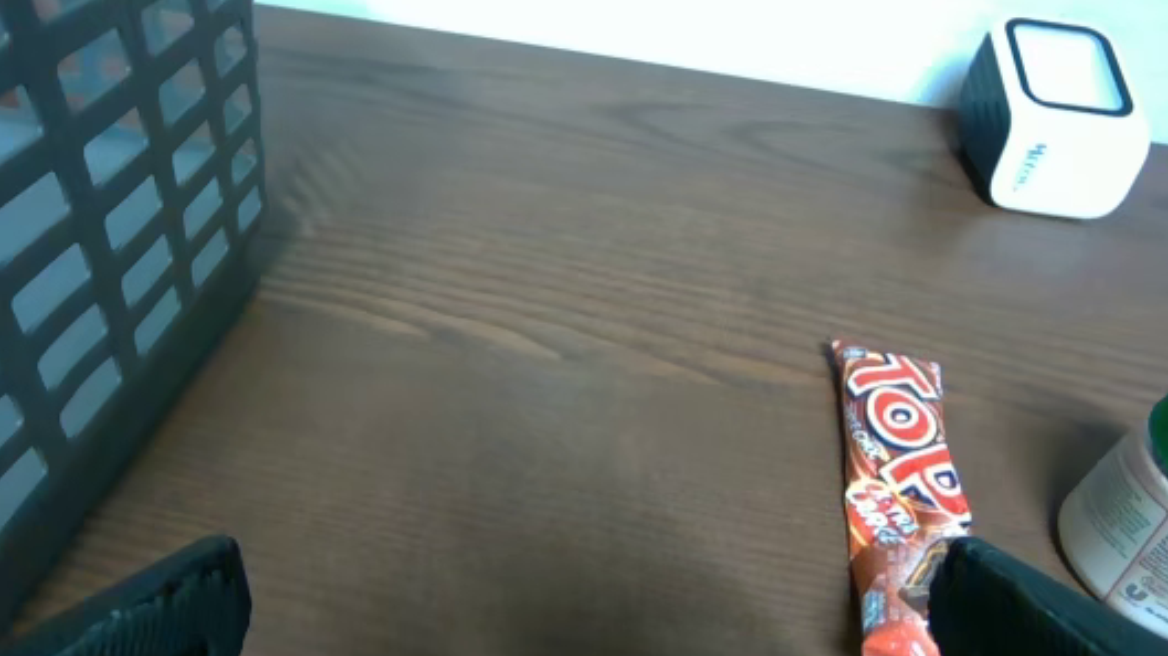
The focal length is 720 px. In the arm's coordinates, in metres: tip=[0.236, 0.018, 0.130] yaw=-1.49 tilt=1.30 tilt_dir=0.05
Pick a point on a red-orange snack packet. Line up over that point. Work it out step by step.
Red-orange snack packet: at (904, 502)
Going straight down, the gripper lands: below the picture
Offset right in the picture ≈ 0.136 m
Offset up in the picture ≈ 0.107 m
Picture right, in the arm's axes = (cos(yaw), sin(yaw)) = (cos(-1.49), sin(-1.49)) = (0.081, -0.997)
Picture up, in the arm's axes = (-sin(yaw), cos(yaw)) = (0.997, 0.081)
Move = offset right * picture right + offset up * picture up = 0.136 * (0.081, -0.997) + 0.107 * (0.997, 0.081) = (0.118, -0.127) m
Goal = tip + move = (0.236, 0.018) + (0.118, -0.127) = (0.354, -0.109) m
Length of the move = sqrt(0.118^2 + (-0.127)^2) = 0.173 m
Lined up to begin with (within 0.02 m)? 0.173 >= 0.02, so no
